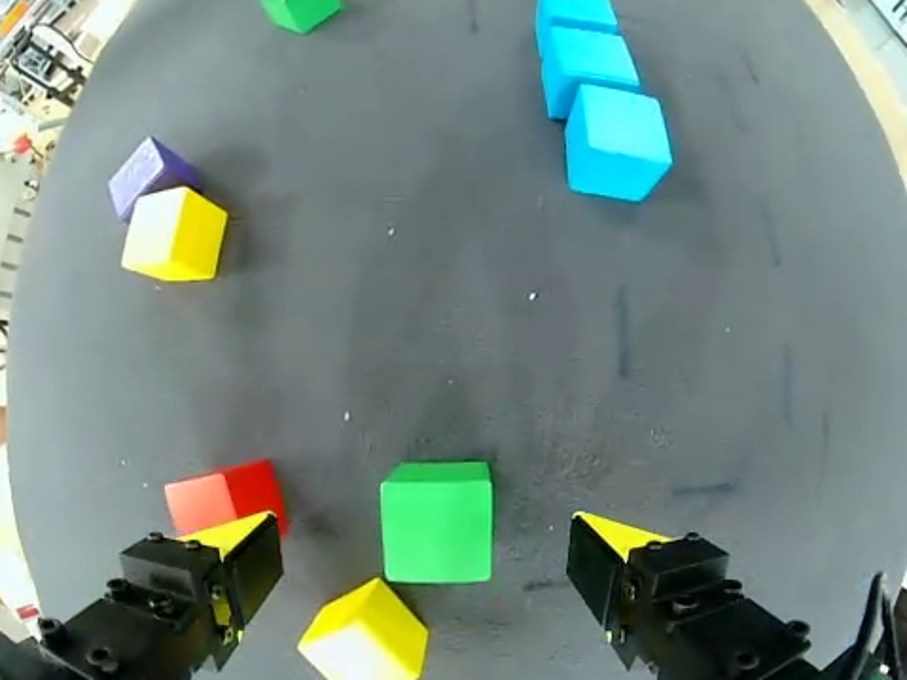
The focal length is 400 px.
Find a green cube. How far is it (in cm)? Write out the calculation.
Location: (438, 519)
Opposite edges: (379, 522), (493, 522)
Size in pixels = 493 - 379 = 114 px
Physical size: about 3.0 cm
Distance = focal length * physical size / size in pixels = 400 * 3.0 / 114 = 10.5 cm
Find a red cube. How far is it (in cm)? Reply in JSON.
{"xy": [230, 501], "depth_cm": 10.8}
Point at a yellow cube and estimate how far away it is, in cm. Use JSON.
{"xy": [362, 639], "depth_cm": 10.2}
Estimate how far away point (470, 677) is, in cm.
13.0
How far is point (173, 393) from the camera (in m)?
0.144
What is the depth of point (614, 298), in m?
0.127
